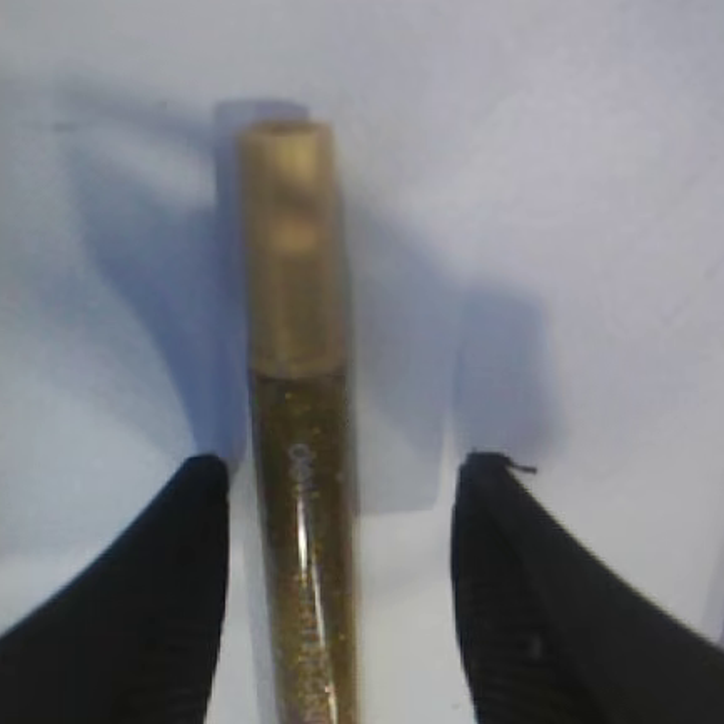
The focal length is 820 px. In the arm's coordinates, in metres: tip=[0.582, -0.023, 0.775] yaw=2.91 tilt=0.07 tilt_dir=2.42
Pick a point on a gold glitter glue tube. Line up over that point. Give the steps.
Gold glitter glue tube: at (296, 424)
Spot straight below the gripper: (341, 512)
Offset right in the picture ≈ -0.006 m
Offset up in the picture ≈ 0.018 m
Picture right, in the arm's axes = (cos(yaw), sin(yaw)) = (cos(2.91), sin(2.91)) = (-0.973, 0.230)
Picture up, in the arm's axes = (-sin(yaw), cos(yaw)) = (-0.230, -0.973)
Move = offset right × picture right + offset up × picture up = -0.006 × (-0.973, 0.230) + 0.018 × (-0.230, -0.973) = (0.002, -0.019) m
Goal = tip + move = (0.582, -0.023) + (0.002, -0.019) = (0.584, -0.042) m
Length of the move = √(0.002² + (-0.019)²) = 0.019 m
Already lined up (within 0.02 m)? 0.019 < 0.02, so yes
